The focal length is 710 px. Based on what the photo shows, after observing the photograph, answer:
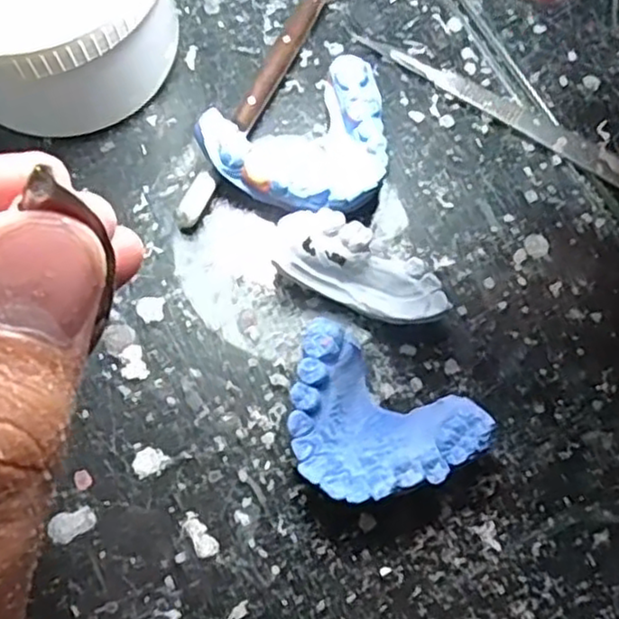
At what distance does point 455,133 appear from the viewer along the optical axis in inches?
10.80

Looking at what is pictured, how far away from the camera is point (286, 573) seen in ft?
0.766

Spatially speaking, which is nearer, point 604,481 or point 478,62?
point 604,481

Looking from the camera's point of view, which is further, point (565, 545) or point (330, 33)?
point (330, 33)

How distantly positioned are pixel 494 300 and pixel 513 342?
0.64 inches

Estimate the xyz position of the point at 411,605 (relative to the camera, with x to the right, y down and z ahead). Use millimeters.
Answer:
(33, 95, 232)

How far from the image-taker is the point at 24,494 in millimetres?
97

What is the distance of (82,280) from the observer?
0.104m

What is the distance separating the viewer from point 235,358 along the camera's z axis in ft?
0.823

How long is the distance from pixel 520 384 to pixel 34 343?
0.624ft

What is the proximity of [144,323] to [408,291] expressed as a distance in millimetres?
94

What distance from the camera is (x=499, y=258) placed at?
0.861 feet

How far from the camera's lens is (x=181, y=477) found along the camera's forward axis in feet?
0.788

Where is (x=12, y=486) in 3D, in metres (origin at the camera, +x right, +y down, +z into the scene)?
(-0.040, 0.024, 0.095)

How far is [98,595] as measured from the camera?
0.231m

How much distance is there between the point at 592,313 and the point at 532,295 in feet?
0.074

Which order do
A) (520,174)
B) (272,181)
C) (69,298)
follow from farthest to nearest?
(520,174), (272,181), (69,298)

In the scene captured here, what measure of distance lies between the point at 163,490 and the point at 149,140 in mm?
131

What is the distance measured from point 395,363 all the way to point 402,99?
0.348ft

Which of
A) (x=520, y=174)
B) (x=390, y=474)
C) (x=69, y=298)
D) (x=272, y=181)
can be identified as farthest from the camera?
(x=520, y=174)

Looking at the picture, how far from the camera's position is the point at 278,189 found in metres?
0.246

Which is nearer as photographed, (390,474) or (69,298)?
(69,298)

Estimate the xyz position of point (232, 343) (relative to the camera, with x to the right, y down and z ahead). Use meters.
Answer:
(-0.027, 0.012, 0.252)
